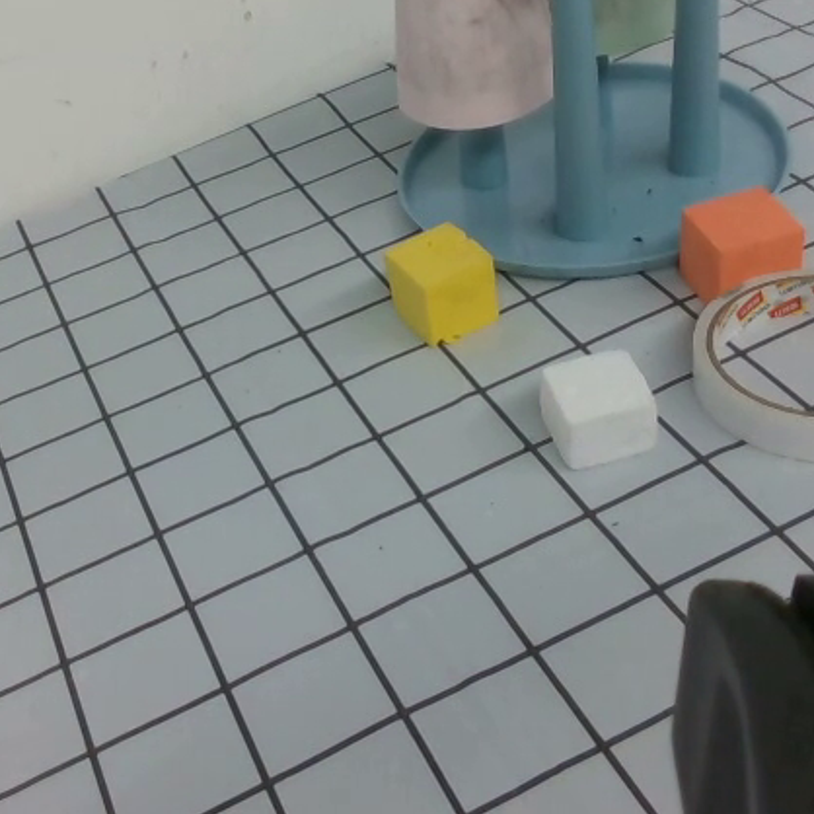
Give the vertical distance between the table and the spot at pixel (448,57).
90 mm

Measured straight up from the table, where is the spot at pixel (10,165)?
29 mm

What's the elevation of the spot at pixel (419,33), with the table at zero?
99 mm

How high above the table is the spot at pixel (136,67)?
55 mm

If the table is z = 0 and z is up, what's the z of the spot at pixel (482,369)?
0 mm

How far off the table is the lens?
328 mm

